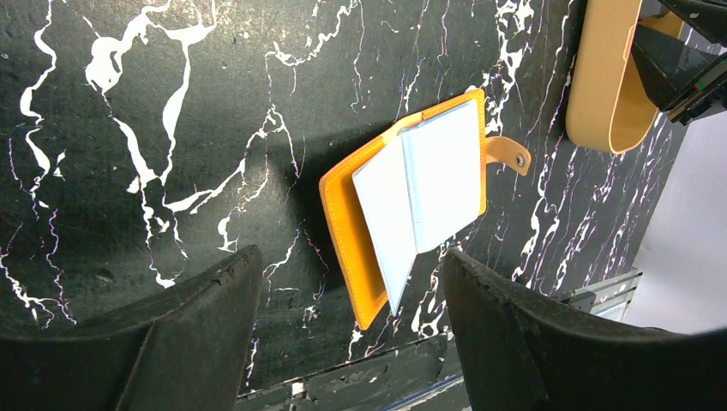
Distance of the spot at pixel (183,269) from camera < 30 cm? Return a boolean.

True

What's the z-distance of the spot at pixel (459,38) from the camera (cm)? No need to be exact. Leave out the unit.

24

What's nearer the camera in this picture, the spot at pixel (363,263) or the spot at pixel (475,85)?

spot at pixel (363,263)

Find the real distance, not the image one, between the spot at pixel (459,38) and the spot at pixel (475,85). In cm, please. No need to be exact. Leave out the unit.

4

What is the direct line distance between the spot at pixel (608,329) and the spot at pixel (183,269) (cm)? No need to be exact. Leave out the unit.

18

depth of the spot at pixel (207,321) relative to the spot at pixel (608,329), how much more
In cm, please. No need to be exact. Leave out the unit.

3

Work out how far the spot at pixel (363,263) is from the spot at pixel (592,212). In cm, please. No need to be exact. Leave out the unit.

38

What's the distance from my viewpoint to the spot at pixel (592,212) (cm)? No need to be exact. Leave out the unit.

46

